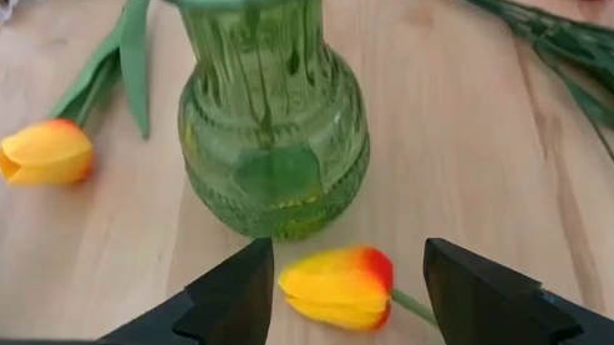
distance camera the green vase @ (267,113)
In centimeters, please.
about 12 centimeters
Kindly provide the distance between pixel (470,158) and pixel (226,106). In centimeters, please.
about 14 centimeters
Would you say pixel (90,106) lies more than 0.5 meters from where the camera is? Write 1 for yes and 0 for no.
0
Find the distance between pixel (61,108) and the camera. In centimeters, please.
about 22 centimeters
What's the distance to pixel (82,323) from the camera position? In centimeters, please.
about 18 centimeters
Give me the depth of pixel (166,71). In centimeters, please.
about 25 centimeters
